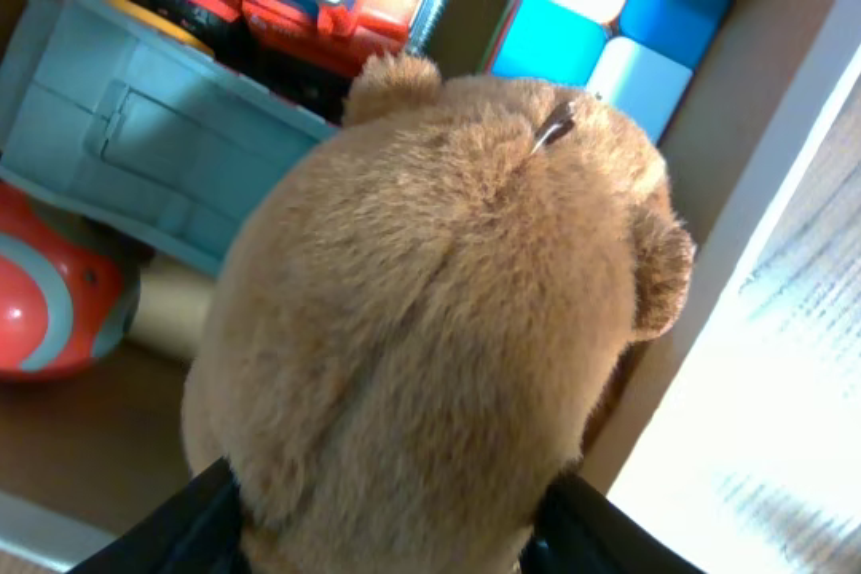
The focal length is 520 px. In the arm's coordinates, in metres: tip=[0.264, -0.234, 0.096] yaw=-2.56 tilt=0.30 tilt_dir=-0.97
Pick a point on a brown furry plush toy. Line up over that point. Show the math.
Brown furry plush toy: at (459, 262)
Where the gripper would land: (378, 471)
Error right in the picture: about 0.012 m
Error up in the picture: about 0.040 m
Picture right, in the arm's axes = (cos(yaw), sin(yaw)) = (cos(-2.56), sin(-2.56)) = (-0.836, -0.549)
Picture up, in the arm's axes = (-sin(yaw), cos(yaw)) = (0.549, -0.836)
Move = error right * picture right + error up * picture up = 0.012 * (-0.836, -0.549) + 0.040 * (0.549, -0.836) = (0.012, -0.040) m
Goal = tip + move = (0.264, -0.234) + (0.012, -0.040) = (0.276, -0.274) m
Length of the move = sqrt(0.012^2 + (-0.040)^2) = 0.042 m
Lined up before the move (within 0.02 m)? 0.042 >= 0.02, so no
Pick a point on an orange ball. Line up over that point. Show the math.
Orange ball: at (16, 284)
Where the gripper would land: (378, 471)
Error right in the picture: about -0.091 m
Error up in the picture: about 0.029 m
Picture right, in the arm's axes = (cos(yaw), sin(yaw)) = (cos(-2.56), sin(-2.56)) = (-0.836, -0.549)
Picture up, in the arm's axes = (-sin(yaw), cos(yaw)) = (0.549, -0.836)
Move = error right * picture right + error up * picture up = -0.091 * (-0.836, -0.549) + 0.029 * (0.549, -0.836) = (0.092, 0.026) m
Goal = tip + move = (0.264, -0.234) + (0.092, 0.026) = (0.356, -0.208) m
Length of the move = sqrt(0.092^2 + 0.026^2) = 0.096 m
Lined up before the move (within 0.02 m)? 0.096 >= 0.02, so no
